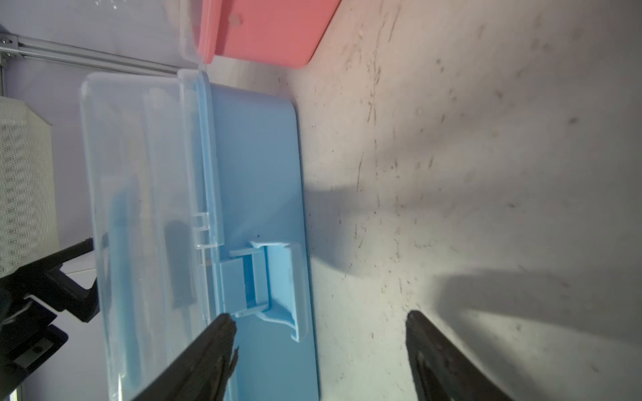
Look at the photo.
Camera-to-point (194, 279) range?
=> 142 millimeters
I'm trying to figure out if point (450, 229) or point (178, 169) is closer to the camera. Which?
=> point (450, 229)
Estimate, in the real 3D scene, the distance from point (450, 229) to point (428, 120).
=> 44 millimeters
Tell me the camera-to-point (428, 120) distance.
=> 97 millimeters
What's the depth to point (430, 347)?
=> 75 millimeters
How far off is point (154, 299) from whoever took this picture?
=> 136 millimeters
